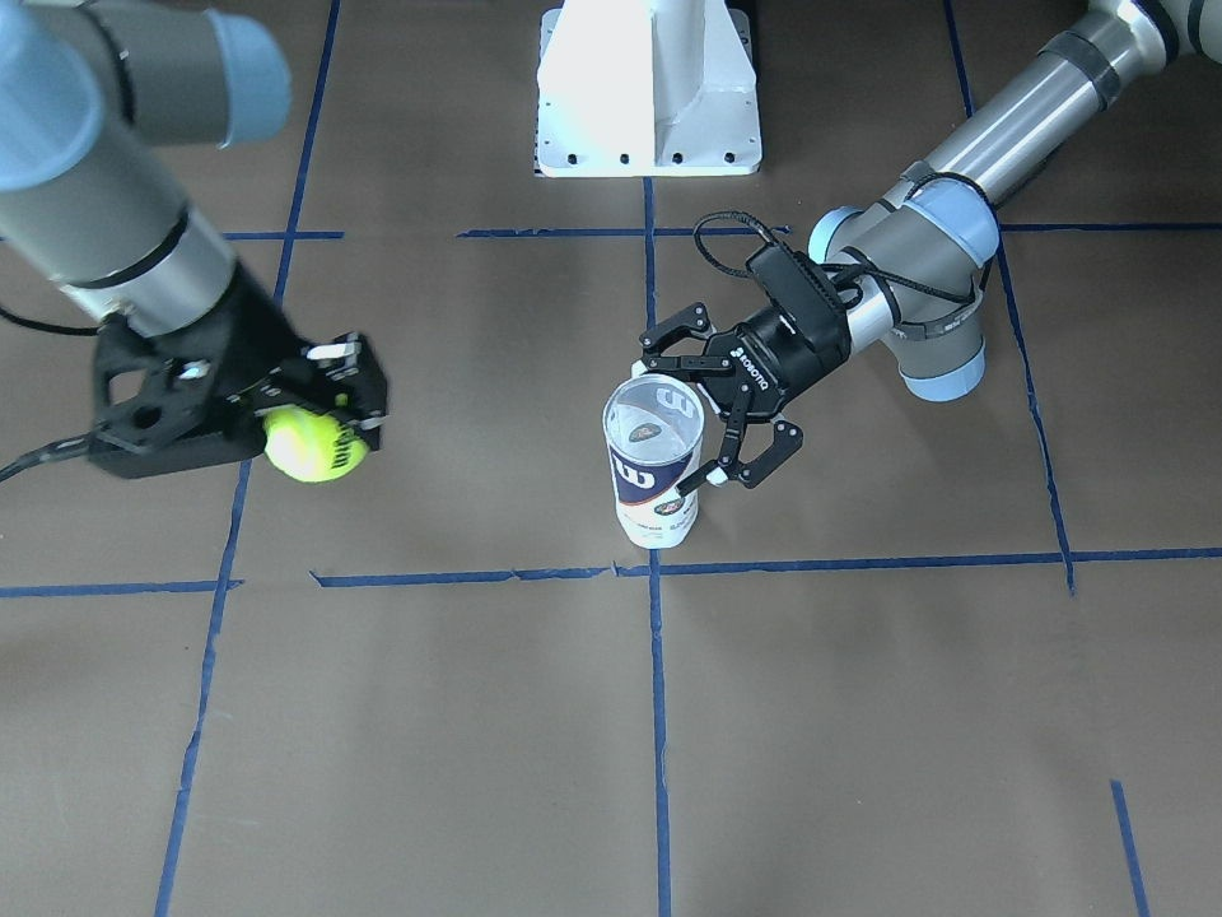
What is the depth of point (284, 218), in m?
0.980
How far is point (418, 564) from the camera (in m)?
0.829
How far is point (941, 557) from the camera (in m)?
0.851
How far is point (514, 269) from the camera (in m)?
0.966
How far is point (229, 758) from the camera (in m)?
0.752
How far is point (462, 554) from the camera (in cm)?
83.6
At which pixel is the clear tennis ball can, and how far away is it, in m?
(654, 423), 0.747 m
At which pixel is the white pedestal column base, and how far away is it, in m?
(626, 88), 0.998 m
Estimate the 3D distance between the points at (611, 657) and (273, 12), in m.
0.934
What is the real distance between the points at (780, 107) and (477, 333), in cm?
46.8
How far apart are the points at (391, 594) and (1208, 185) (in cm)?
103.9
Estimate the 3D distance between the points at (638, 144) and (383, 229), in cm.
30.3
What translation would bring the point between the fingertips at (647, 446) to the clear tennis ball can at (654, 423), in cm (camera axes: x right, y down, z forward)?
0.2, -2.1, 5.6
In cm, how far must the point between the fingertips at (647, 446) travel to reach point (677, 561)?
18.3
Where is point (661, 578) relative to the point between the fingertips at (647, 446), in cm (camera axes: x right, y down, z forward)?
0.2, 12.2, 14.1
